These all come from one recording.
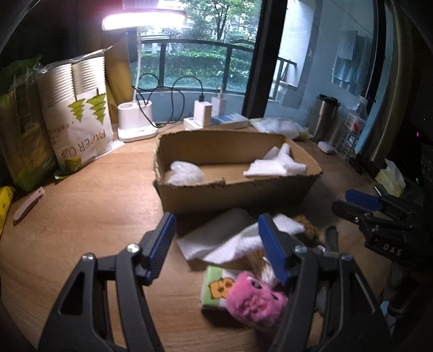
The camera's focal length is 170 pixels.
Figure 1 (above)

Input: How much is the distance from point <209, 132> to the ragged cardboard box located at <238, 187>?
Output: Around 132mm, point to point.
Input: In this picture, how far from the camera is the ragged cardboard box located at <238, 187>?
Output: Somewhere near 202mm.
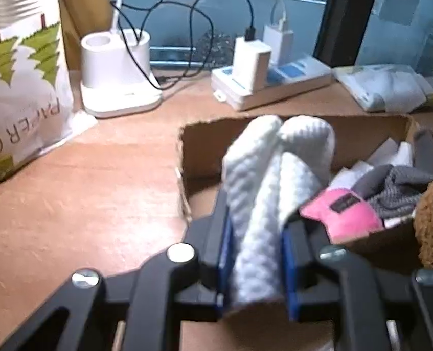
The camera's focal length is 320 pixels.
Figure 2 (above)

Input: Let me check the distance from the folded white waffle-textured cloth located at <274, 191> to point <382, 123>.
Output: Close to 260mm.
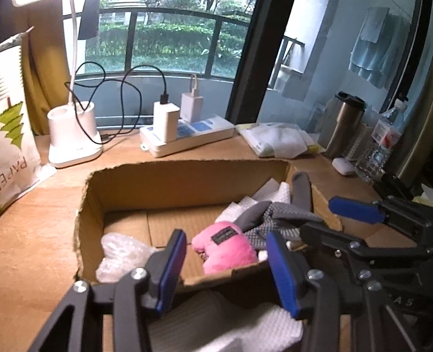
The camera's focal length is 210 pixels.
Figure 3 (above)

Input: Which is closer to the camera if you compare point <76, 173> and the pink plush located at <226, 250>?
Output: The pink plush located at <226, 250> sits closer.
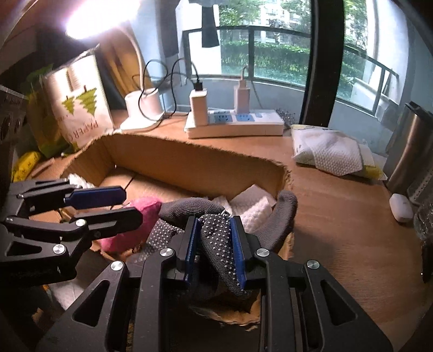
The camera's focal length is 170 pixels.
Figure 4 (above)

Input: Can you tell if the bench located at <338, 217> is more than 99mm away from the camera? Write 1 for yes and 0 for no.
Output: 1
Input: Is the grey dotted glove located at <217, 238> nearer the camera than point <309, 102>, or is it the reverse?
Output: The grey dotted glove located at <217, 238>.
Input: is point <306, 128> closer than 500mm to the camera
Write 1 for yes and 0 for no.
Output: 1
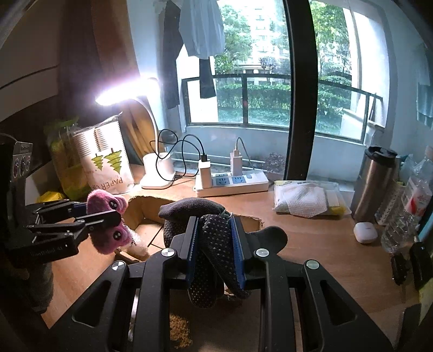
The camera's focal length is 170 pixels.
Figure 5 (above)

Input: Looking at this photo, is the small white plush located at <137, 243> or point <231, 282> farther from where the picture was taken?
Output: The small white plush located at <137, 243> is further.
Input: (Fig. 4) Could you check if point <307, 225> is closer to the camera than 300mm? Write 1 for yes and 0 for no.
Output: 1
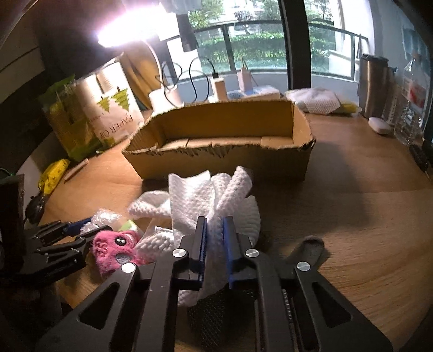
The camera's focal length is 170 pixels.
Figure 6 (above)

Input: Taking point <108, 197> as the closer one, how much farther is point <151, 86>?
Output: Point <151, 86> is 197mm farther back.
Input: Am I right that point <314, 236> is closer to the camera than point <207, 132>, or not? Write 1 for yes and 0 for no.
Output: 1
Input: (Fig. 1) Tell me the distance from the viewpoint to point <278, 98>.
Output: 2024mm from the camera.
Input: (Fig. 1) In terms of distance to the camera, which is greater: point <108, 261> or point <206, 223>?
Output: Point <206, 223>, I'd say.
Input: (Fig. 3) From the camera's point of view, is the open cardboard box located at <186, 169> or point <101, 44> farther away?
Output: Point <101, 44>.
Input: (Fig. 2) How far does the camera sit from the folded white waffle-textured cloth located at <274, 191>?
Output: 106mm or so.
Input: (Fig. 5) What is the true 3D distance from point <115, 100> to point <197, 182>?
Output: 295mm or so.
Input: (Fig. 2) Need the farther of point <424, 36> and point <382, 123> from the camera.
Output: It's point <424, 36>.
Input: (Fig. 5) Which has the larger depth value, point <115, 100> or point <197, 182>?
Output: Point <197, 182> is the more distant one.
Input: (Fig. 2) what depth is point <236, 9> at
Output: 1562mm or so.
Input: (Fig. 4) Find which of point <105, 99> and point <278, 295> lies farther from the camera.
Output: Point <105, 99>, by depth.
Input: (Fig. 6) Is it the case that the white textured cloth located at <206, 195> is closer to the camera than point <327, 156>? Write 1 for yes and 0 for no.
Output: 1
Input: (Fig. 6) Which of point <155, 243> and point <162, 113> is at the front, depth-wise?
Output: Point <155, 243>, by the look of it.
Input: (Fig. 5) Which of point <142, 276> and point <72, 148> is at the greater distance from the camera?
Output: It's point <72, 148>.
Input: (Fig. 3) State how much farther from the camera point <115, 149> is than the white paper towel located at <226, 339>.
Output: Depth difference is 213mm.
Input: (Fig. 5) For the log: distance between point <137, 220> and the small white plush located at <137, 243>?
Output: I'd say 88mm.
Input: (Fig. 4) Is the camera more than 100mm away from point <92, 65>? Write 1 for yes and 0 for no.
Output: 1
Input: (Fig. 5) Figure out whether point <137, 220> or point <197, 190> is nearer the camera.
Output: That would be point <137, 220>.
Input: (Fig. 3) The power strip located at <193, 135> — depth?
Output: About 369mm.
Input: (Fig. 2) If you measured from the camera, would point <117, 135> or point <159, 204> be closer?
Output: Point <159, 204>, it seems.
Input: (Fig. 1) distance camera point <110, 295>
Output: 120mm from the camera.
